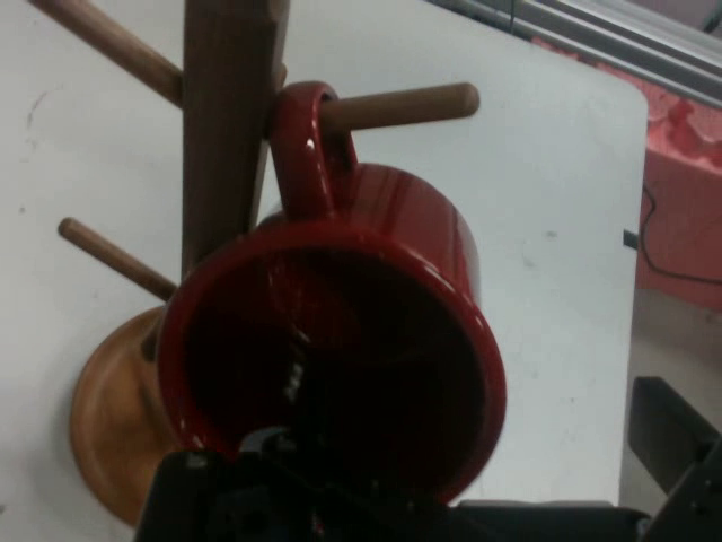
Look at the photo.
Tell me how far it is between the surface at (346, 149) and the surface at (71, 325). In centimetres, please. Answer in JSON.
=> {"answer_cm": 30.2}
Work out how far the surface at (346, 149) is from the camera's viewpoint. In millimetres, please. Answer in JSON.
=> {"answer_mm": 220}
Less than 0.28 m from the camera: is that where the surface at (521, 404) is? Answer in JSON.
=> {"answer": false}
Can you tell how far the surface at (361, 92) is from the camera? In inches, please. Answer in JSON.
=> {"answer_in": 24.7}
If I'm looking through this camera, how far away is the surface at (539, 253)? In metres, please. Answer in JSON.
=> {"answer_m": 0.574}
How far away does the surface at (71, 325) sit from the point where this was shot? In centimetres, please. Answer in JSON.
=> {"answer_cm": 44.8}
